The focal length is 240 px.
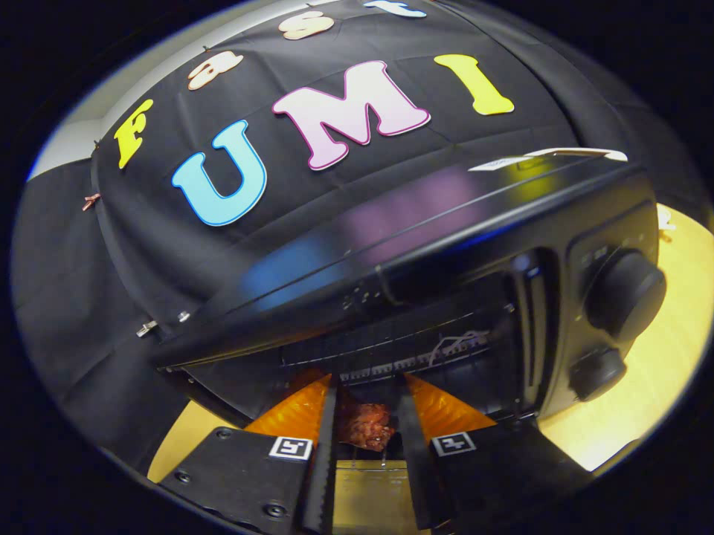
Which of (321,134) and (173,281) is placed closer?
(321,134)

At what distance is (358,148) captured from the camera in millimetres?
543

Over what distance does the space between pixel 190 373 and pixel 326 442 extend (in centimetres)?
14.9

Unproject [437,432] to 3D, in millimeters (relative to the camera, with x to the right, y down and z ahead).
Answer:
(31, 73, 70)

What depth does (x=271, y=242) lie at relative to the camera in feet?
2.142

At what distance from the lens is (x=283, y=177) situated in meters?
0.584

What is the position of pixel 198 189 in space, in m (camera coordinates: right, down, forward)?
(-0.487, -0.279, 0.597)

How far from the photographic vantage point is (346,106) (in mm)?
496

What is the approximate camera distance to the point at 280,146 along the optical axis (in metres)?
0.549

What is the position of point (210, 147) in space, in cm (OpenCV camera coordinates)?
(-44.1, -41.9, 54.7)

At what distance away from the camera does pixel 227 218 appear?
63.2cm

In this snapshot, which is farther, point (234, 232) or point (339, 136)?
point (234, 232)

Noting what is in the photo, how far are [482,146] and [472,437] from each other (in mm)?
682

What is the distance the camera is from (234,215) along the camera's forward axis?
627 mm

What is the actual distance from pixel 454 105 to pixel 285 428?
2.436 ft

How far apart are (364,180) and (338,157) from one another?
0.098 meters

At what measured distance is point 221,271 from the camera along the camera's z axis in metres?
0.688

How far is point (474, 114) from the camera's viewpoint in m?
0.465

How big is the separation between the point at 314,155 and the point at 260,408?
2.005ft

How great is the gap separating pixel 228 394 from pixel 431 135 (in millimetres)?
685

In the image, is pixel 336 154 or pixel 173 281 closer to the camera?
pixel 336 154
